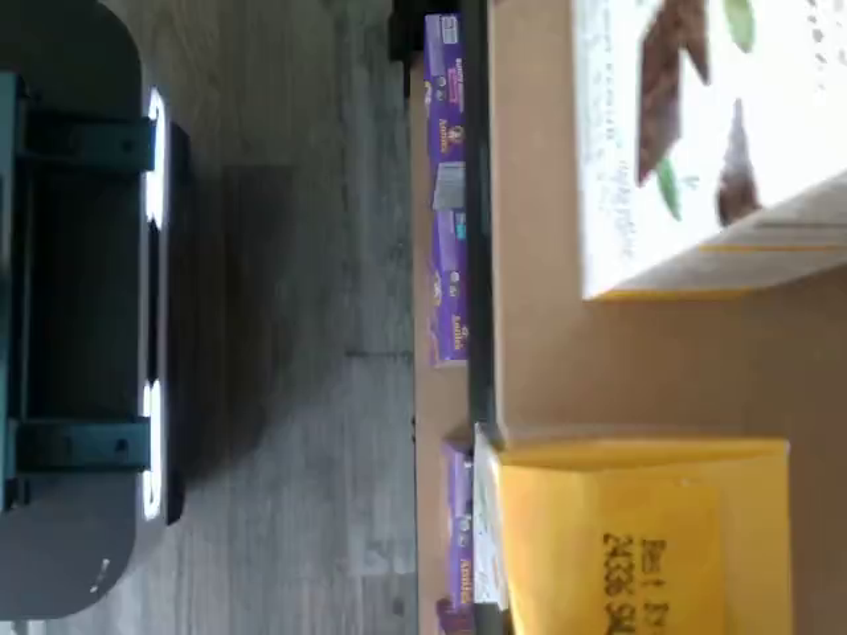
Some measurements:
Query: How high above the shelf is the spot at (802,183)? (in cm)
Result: 14.1
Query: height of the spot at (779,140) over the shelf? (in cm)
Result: 13.8
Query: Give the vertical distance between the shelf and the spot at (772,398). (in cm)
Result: 0.0
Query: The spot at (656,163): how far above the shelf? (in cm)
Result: 8.1
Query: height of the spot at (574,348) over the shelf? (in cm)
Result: 0.0
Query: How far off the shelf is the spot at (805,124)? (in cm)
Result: 14.6
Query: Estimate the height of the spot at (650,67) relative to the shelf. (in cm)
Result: 8.3
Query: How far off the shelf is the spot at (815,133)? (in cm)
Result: 14.8
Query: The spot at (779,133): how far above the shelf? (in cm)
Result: 13.8
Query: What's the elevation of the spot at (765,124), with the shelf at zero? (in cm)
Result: 13.4
